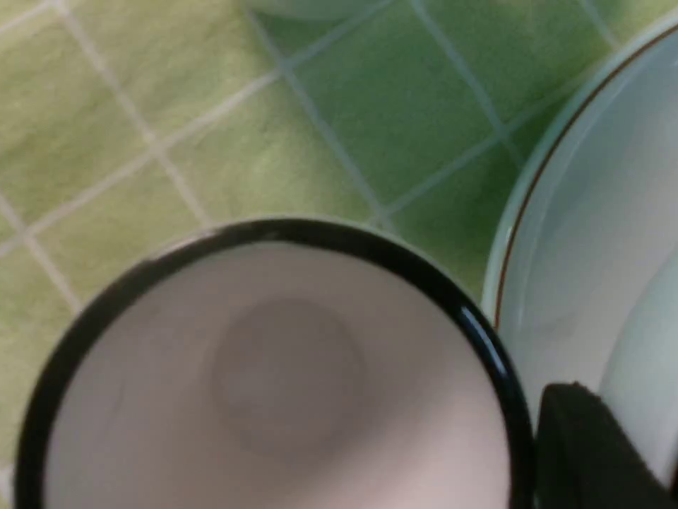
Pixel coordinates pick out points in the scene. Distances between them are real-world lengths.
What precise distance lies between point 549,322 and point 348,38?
93 millimetres

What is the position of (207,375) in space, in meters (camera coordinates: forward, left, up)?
(0.162, 0.033, -0.030)

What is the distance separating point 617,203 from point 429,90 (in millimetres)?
59

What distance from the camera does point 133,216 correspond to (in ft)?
0.563

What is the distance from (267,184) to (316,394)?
5.7 centimetres

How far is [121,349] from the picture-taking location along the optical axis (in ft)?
0.354

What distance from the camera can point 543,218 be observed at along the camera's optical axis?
0.163 meters

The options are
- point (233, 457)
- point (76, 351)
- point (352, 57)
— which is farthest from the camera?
point (352, 57)

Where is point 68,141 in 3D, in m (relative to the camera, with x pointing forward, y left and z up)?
(0.171, 0.070, 0.029)

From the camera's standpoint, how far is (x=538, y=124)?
176mm

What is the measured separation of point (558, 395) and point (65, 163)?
0.441ft

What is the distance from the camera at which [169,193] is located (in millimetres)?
172

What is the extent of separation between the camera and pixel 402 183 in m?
0.174

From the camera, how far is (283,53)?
17.4 centimetres

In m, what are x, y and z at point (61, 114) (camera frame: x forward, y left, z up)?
(0.171, 0.072, 0.036)

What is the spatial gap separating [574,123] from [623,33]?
4.0cm

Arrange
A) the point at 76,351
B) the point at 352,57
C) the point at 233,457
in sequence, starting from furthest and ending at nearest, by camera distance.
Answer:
the point at 352,57, the point at 233,457, the point at 76,351

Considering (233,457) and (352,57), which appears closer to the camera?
(233,457)

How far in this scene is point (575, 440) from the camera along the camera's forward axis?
94 mm

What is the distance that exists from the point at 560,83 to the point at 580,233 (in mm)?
42

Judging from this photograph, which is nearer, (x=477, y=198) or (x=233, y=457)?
(x=233, y=457)

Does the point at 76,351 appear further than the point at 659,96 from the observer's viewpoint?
No

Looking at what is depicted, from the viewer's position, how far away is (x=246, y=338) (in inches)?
6.54
